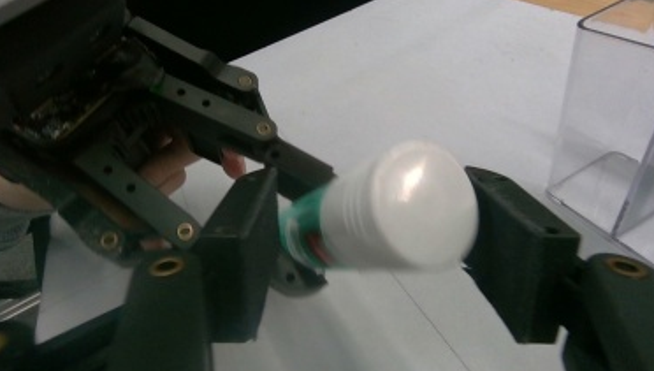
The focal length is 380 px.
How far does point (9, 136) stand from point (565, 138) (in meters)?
0.231

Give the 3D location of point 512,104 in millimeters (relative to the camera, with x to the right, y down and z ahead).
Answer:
(139, -61, 281)

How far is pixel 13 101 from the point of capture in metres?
0.114

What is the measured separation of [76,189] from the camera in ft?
0.408

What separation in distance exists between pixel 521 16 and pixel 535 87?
0.127 metres

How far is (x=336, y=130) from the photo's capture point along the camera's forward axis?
0.311 m

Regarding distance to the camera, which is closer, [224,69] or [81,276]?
[224,69]

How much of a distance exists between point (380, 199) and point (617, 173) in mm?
140

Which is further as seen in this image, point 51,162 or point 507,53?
point 507,53

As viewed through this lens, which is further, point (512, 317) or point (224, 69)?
point (224, 69)

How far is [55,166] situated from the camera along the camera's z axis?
5.00 inches

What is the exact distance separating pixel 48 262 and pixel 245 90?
0.228m

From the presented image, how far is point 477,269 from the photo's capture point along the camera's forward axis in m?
0.092

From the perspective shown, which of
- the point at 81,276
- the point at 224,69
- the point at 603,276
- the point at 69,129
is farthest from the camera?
the point at 81,276

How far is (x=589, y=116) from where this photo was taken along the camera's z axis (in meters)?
0.166

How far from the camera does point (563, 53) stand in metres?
0.310

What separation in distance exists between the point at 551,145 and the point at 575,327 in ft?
0.678

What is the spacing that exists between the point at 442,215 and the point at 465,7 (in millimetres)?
407

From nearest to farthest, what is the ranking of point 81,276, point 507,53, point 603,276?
point 603,276 < point 81,276 < point 507,53

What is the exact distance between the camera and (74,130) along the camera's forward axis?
0.127 m

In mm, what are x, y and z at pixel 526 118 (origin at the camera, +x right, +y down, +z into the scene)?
(142, -47, 266)

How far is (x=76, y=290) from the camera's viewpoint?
0.252 meters

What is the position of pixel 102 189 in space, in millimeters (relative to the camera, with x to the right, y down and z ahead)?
(-74, 1, 127)
